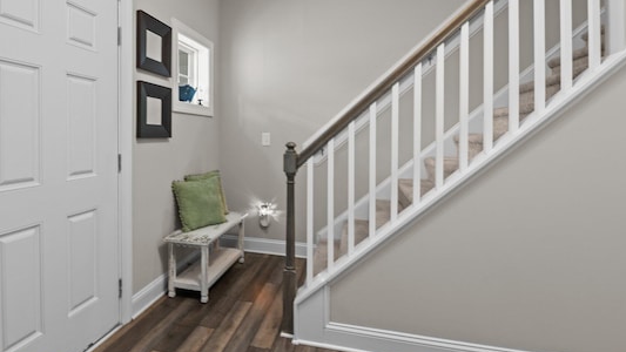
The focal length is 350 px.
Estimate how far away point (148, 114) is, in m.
2.249
